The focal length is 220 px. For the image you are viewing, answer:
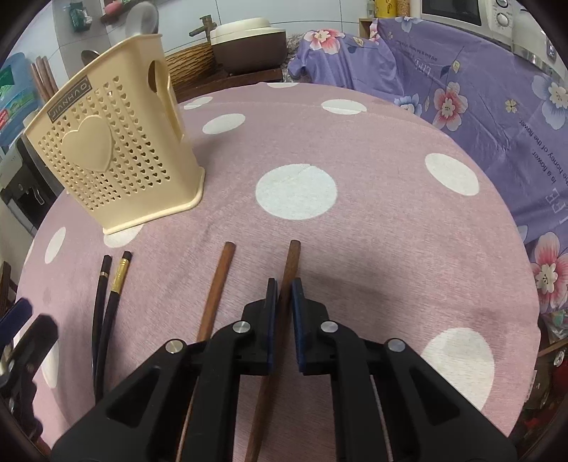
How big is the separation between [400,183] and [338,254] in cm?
9.7

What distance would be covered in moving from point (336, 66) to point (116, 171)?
2.130 feet

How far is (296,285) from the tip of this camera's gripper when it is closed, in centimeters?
2.0

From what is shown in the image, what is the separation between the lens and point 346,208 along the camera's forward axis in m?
0.165

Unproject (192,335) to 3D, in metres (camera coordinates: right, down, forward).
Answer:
(-0.057, 0.067, 0.118)

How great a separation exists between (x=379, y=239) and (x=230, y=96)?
0.411 m

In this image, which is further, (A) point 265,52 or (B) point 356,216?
(A) point 265,52

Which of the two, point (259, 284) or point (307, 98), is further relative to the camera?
point (307, 98)

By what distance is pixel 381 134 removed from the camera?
0.229 m

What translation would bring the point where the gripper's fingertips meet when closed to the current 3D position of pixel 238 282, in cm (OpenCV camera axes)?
(-3.1, -0.2, 0.9)

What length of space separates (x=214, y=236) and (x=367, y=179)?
139 millimetres

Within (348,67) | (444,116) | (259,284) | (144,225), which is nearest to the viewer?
(259,284)

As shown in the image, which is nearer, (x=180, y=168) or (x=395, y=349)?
(x=395, y=349)

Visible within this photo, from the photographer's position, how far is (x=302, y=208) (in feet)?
0.556

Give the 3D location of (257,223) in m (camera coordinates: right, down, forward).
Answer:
(-0.020, -0.005, 0.167)

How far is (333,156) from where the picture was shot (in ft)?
0.682

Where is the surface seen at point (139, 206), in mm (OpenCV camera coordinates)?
(-135, -22, 173)

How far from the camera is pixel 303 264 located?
0.460 feet

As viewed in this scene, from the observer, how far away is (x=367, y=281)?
127 mm

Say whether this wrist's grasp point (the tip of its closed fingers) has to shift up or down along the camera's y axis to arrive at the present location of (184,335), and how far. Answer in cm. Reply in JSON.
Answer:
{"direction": "down", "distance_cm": 3.1}

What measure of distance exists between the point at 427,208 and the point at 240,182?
17.0cm

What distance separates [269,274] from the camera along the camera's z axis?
0.139 m

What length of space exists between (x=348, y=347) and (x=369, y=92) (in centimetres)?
74.4

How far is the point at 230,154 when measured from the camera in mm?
233

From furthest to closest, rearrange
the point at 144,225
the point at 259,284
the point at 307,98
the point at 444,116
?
the point at 444,116 > the point at 307,98 > the point at 144,225 > the point at 259,284

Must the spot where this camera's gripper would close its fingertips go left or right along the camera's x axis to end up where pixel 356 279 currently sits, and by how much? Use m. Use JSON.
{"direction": "right", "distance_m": 0.045}

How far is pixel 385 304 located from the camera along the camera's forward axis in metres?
0.116
